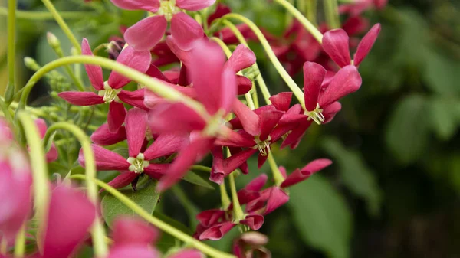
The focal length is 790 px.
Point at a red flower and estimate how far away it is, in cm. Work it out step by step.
Location: (111, 86)
Edge pixels: (77, 105), (148, 51)
Size in pixels = √((148 - 77)² + (105 - 51)²) = 89 px
Actual size ≈ 3.1 cm
Depth = focal length · actual size / size in pixels = 790 · 3.1 / 89 = 27.5 cm
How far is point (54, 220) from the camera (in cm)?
20.4
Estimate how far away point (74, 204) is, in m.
0.200
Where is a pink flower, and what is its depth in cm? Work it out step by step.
Location: (136, 151)
Edge pixels: (82, 165), (182, 135)
Size in pixels = √((182 - 82)² + (165 - 135)²) = 104 px
Actual size ≈ 3.6 cm
Depth = focal length · actual size / size in pixels = 790 · 3.6 / 104 = 27.3 cm
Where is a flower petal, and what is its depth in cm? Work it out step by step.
Location: (92, 68)
Edge pixels: (83, 38), (100, 89)
Size in pixels = √((100 - 83)² + (89 - 38)²) = 54 px
Actual size ≈ 1.9 cm
Depth = focal length · actual size / size in pixels = 790 · 1.9 / 54 = 27.8 cm
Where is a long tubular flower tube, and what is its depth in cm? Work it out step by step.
Location: (120, 70)
Edge pixels: (37, 70), (202, 104)
Size in pixels = √((202 - 37)² + (104 - 70)²) = 168 px
Actual size ≈ 4.5 cm
Depth = focal length · actual size / size in pixels = 790 · 4.5 / 168 = 21.2 cm
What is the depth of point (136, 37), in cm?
27.0
